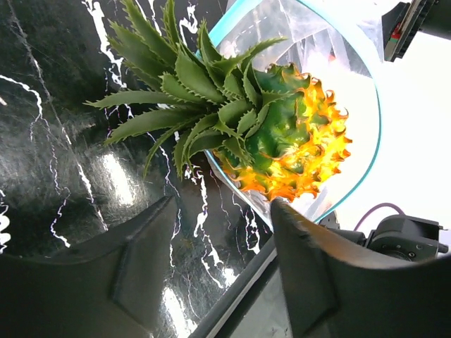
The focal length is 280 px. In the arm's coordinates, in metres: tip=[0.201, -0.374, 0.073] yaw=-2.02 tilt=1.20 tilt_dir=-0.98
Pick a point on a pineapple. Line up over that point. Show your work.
Pineapple: at (282, 134)
Spot straight below the gripper: (149, 202)
Error right in the picture ≈ 0.030 m
Error up in the picture ≈ 0.042 m
Picture right, in the arm's axes = (cos(yaw), sin(yaw)) = (cos(-2.02), sin(-2.02)) = (-0.434, -0.901)
Picture up, in the arm's axes = (-sin(yaw), cos(yaw)) = (0.901, -0.434)
Move = error right × picture right + error up × picture up = 0.030 × (-0.434, -0.901) + 0.042 × (0.901, -0.434) = (0.025, -0.045) m
New position = tip + move = (0.201, -0.374) + (0.025, -0.045) = (0.226, -0.419) m
Length of the move = √(0.025² + (-0.045)²) = 0.051 m
Lined up before the move (within 0.02 m)? 0.051 ≥ 0.02, so no
